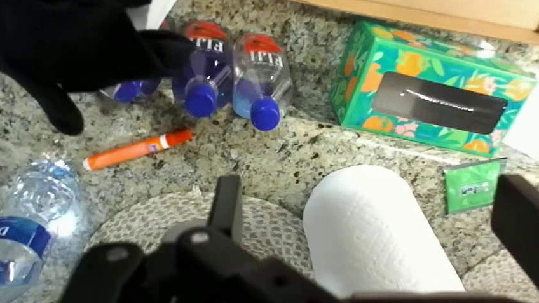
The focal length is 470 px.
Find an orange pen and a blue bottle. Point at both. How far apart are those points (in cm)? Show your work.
Orange pen: at (161, 142), depth ≈ 53.5 cm
Blue bottle: at (203, 87), depth ≈ 46.4 cm
Difference in the image plane ≈ 8.1 cm
Depth difference = 53.5 - 46.4 = 7.1 cm
Total distance = √(difference in the image plane² + depth difference²) = √(8.1² + 7.1²) = 10.8 cm
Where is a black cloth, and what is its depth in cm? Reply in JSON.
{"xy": [53, 33], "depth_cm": 24.4}
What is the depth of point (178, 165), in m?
0.572
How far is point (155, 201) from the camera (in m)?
0.594
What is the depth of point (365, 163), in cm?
59.7
